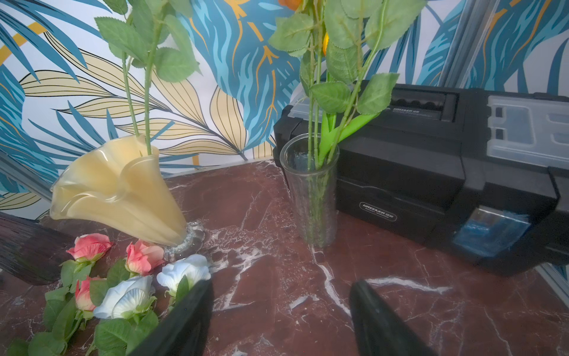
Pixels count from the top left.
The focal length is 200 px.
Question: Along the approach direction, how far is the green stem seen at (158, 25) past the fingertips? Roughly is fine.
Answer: Approximately 17 centimeters

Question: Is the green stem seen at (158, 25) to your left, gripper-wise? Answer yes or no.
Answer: Yes

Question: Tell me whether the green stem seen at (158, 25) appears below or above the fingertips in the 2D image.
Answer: Above

